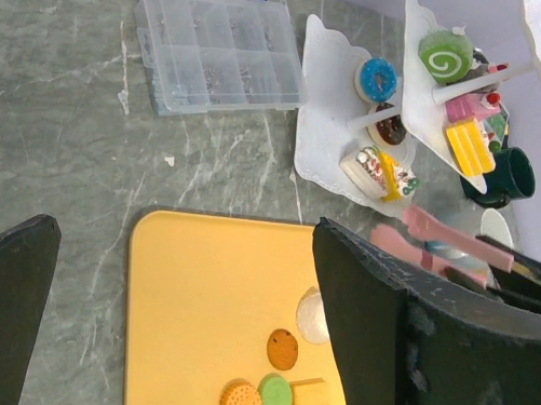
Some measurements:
The Euclidean distance from the gripper fingertips to the yellow tray seen at (224, 278) is 14.2 inches.
